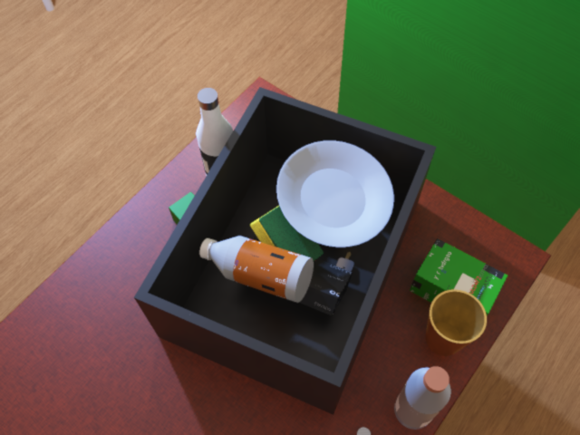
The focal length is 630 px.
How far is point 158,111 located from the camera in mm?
1974

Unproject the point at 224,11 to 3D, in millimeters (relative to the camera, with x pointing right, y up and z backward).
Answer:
(-229, 718, -2184)

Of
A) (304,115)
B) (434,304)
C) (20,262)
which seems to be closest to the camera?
(434,304)

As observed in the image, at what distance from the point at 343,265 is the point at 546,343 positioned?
83.8 centimetres

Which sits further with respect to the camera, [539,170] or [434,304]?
[539,170]

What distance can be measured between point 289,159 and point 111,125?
1.146 metres

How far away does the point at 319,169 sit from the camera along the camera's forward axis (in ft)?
3.247

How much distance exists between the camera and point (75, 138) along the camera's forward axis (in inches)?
75.94

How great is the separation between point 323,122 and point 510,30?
0.449m

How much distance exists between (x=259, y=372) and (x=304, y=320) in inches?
5.27

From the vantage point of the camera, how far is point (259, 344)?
0.815m

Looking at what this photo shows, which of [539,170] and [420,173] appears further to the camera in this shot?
[539,170]

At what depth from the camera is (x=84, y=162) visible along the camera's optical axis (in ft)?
6.184

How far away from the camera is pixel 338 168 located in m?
0.995

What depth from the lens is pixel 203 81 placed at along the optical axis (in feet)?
6.670

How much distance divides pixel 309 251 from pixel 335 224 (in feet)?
0.190

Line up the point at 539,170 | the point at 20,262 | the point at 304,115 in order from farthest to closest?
the point at 20,262, the point at 539,170, the point at 304,115

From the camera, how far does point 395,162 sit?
3.335 ft

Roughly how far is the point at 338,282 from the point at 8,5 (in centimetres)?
183.6

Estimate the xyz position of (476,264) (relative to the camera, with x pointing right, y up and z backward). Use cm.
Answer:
(29.0, -7.3, -97.8)

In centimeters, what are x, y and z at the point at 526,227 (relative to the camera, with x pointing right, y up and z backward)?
(59.8, -2.6, -158.4)

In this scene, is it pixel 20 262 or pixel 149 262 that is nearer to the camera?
pixel 149 262

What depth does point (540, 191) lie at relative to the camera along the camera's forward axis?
4.768ft
